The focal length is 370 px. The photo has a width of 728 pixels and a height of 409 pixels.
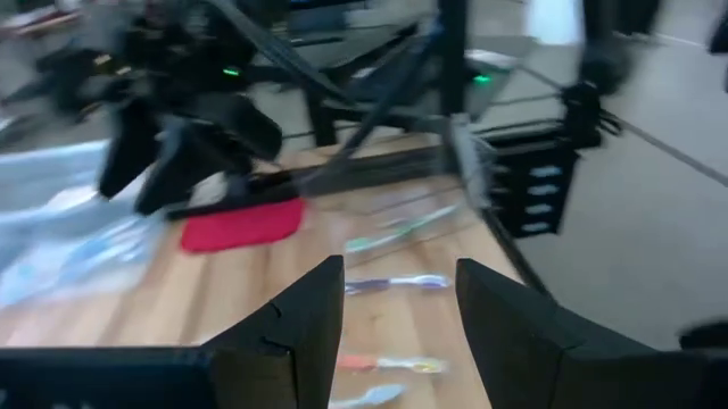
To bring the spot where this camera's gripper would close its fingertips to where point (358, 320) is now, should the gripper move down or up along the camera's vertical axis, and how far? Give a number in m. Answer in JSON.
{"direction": "down", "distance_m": 0.108}

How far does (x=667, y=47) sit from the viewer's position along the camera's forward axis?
3.497m

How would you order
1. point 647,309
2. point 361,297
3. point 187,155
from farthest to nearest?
point 647,309 > point 361,297 > point 187,155

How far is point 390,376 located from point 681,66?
13.167 feet

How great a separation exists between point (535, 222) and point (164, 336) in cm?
64.8

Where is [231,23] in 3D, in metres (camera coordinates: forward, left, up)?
(0.286, 0.106, 0.144)

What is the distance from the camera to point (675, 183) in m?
1.866

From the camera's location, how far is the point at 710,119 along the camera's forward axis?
232.7 cm

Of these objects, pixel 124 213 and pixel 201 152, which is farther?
pixel 124 213

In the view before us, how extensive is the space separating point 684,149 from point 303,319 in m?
2.759

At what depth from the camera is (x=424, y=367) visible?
0.357 m

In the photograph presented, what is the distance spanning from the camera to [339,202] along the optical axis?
1.974 feet

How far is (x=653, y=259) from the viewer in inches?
58.86

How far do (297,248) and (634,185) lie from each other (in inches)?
79.49

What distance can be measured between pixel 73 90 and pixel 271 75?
12.415 ft

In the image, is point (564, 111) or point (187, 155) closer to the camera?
point (187, 155)

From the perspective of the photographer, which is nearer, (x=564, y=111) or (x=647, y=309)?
(x=564, y=111)

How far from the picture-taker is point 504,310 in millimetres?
75

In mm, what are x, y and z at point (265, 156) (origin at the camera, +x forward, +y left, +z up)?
(271, 75, 38)

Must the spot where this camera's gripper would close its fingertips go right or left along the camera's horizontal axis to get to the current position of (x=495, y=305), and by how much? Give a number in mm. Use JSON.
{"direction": "right", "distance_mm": 18}

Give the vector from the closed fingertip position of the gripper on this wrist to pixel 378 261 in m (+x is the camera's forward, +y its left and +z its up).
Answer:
(0.376, -0.004, -0.052)

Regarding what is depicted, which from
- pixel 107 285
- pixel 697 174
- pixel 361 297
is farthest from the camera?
pixel 697 174

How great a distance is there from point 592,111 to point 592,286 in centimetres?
105.7

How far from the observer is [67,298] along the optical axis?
1.605 ft

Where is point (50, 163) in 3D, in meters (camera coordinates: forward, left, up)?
(0.530, 0.461, 0.065)

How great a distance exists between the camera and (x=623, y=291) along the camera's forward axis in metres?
1.390

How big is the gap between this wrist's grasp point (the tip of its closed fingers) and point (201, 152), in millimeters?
222
